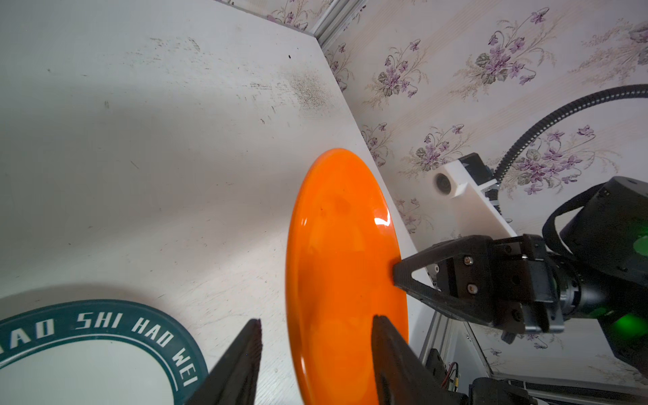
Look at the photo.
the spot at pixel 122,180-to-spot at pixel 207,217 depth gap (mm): 41
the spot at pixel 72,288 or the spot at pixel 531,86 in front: spot at pixel 72,288
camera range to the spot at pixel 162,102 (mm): 265
